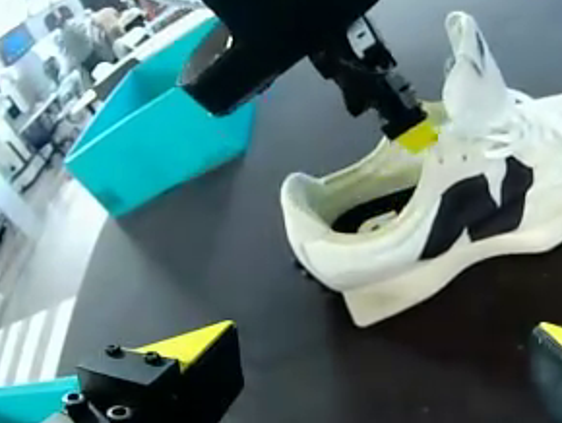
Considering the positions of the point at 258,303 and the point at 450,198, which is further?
the point at 258,303

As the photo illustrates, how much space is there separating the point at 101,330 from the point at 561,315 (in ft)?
1.719

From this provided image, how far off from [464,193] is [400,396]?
0.148 metres

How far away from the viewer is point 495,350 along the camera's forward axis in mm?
240

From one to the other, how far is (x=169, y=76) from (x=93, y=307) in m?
0.568

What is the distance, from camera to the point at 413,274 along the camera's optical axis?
0.901ft

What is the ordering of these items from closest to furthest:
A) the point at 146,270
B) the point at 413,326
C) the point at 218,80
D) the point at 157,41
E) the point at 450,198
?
1. the point at 218,80
2. the point at 450,198
3. the point at 413,326
4. the point at 146,270
5. the point at 157,41

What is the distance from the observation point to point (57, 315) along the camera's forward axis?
235.8 centimetres

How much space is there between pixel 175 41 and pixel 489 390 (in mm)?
881

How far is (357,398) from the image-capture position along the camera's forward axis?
275 mm

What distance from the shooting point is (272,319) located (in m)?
0.369

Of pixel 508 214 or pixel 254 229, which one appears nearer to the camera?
pixel 508 214

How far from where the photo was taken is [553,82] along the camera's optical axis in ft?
1.196

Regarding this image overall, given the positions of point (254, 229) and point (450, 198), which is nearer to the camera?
point (450, 198)

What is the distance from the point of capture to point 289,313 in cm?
36.2

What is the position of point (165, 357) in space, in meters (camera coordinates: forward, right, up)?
(0.086, -0.027, -0.032)

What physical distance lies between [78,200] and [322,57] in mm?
3841

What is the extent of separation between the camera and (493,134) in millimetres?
226

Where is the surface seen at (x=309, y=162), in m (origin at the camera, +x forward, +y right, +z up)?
(0.503, 0.034, 0.061)

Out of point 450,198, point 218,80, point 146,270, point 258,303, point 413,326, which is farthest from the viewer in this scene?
point 146,270

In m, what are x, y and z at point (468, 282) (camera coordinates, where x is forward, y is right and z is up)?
(0.285, 0.139, -0.056)

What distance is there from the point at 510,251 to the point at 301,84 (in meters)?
0.496

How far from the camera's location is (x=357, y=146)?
0.474 meters
